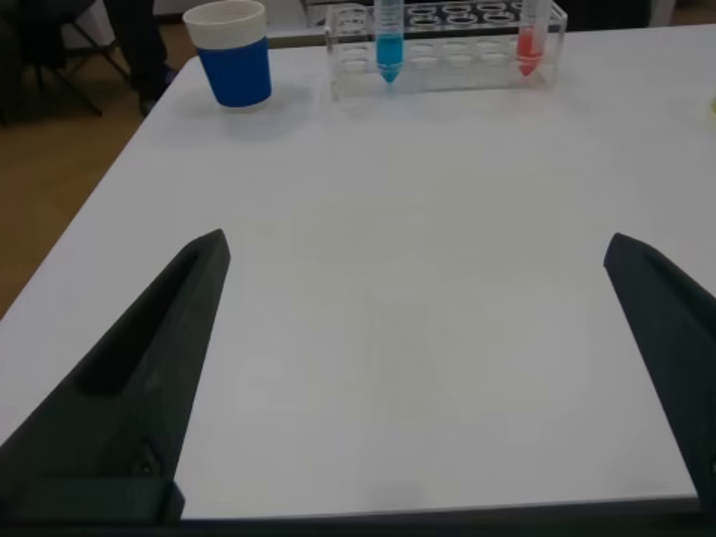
Seen from the camera, the spot at <300, 346> lies at a depth of 28 cm.
A straight line from the spot at <363, 185> to the spot at <640, 124> would be 27 cm long.
Looking through the camera, the spot at <610, 399> is about 24 cm away.
The spot at <202, 415> lies at roughly 25 cm from the camera.
Weighing the spot at <57, 284> against the spot at <8, 155> for camera distance, the nearer is the spot at <57, 284>.
The estimated distance from the spot at <202, 415> to the spot at <610, 399> is 21 cm.
